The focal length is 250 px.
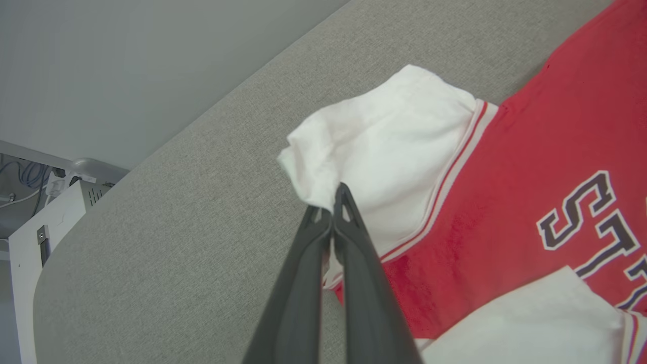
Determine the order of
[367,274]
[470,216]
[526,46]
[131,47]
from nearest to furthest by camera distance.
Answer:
[367,274] → [470,216] → [526,46] → [131,47]

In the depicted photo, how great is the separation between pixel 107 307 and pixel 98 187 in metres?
0.560

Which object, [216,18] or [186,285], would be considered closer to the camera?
[186,285]

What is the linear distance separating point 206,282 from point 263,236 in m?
0.065

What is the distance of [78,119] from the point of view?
413 mm

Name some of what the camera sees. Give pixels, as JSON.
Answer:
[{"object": "white cabinet", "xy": [45, 232]}]

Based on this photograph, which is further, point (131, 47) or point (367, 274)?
point (131, 47)

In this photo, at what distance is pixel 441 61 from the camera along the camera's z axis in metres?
0.228

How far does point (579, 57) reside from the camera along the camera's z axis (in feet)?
0.645

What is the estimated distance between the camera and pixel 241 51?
1.511 feet

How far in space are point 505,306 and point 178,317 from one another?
255 millimetres

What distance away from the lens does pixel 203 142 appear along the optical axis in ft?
0.890

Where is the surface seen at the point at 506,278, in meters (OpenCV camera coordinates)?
(0.127, 0.073, 0.166)

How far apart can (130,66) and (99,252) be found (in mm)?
297

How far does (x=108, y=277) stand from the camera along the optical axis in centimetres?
24.3

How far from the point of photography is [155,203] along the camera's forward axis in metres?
0.256

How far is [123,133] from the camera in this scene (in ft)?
1.577

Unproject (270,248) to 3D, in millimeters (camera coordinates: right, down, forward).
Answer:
(-44, 64, 208)
